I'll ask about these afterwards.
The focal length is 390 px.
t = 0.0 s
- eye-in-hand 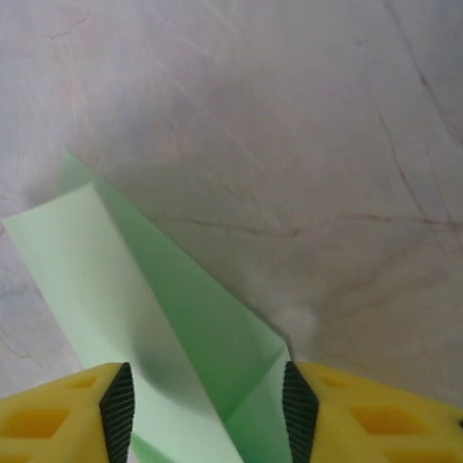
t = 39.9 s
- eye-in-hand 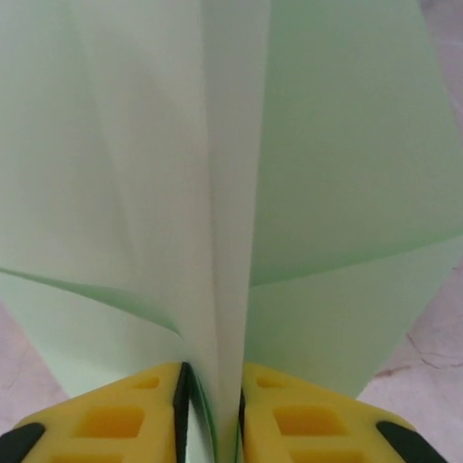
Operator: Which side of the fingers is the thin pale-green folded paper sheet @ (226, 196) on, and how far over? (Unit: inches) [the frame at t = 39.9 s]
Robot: 0.2 right
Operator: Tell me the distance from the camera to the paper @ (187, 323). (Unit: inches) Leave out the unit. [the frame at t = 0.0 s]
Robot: 4.4
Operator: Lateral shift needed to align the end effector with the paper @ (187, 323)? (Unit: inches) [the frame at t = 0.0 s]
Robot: 0.2 left
